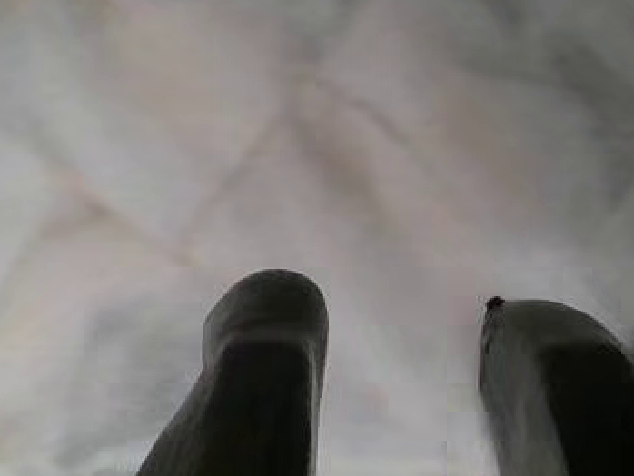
The distance from the camera to point <384, 433> is 617 mm.
The distance between the camera and point <169, 287> comes out to 649 mm.
Looking through the camera, point <578, 60> is about 610 mm away.
The camera is separated from point <400, 342> by 619 mm.
The distance between the lens and point <536, 24> is 616 mm.
The camera depth at point <222, 244> is 643 mm.
